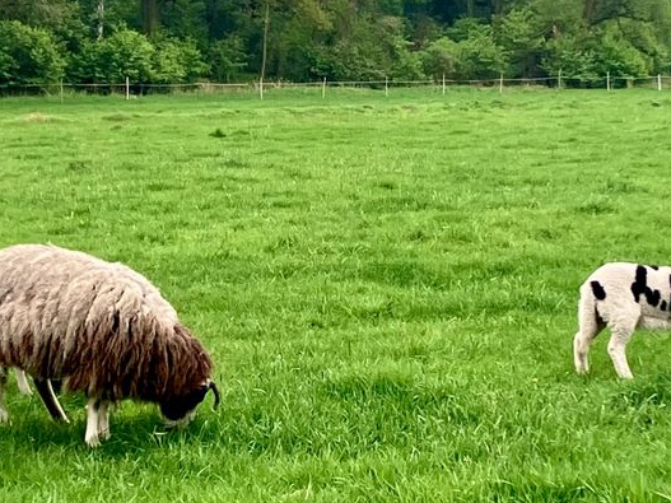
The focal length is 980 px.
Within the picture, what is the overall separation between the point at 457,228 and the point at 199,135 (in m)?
14.7

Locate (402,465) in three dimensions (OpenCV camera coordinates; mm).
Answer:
(404, 1282, 5952)

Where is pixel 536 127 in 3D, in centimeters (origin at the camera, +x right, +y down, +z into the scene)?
(602, -370, 2925)

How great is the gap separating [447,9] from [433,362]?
7240 centimetres

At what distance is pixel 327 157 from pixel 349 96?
2957 centimetres

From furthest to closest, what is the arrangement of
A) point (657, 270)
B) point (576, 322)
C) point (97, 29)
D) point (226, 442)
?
point (97, 29), point (576, 322), point (657, 270), point (226, 442)

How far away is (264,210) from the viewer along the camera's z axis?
52.5 feet

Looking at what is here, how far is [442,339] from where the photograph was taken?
9076mm

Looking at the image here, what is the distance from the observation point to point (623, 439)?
6340 millimetres

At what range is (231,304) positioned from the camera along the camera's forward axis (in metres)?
10.7

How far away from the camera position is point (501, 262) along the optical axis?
40.1 ft

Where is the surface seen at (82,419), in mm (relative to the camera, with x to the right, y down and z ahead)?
(-1874, 1239, 7288)

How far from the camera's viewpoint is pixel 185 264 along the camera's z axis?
40.7 ft

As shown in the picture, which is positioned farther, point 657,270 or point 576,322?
point 576,322

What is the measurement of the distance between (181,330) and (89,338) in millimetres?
662

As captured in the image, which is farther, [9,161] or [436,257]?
[9,161]

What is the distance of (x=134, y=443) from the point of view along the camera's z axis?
6.73m

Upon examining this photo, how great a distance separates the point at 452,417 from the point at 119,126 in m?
25.3

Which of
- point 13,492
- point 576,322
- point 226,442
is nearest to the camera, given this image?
point 13,492

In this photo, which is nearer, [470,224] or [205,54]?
[470,224]

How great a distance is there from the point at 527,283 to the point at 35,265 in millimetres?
5993

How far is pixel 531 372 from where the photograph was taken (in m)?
8.04

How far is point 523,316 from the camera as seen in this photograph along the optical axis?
9961mm
